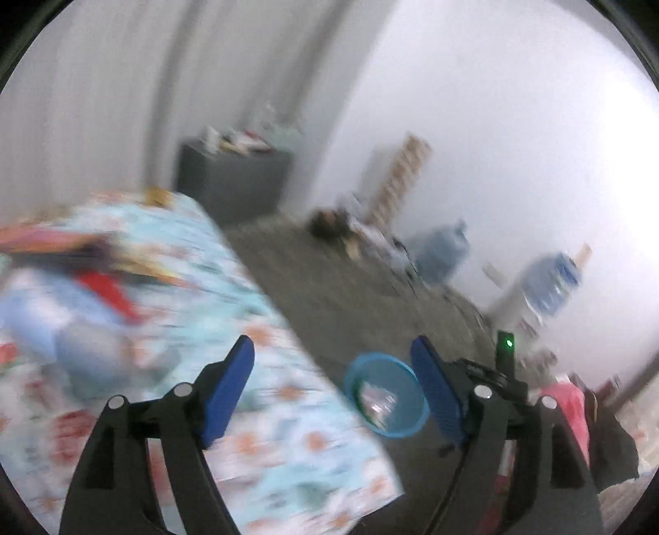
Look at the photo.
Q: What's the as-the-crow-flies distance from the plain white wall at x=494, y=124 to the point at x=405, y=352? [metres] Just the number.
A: 1.610
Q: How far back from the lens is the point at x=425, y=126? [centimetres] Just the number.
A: 150.0
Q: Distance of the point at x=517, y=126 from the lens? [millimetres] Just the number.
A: 1142
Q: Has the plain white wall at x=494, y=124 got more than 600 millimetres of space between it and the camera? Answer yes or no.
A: yes
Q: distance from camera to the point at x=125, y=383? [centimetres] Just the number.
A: 15.7
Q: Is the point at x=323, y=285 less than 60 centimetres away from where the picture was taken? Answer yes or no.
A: no
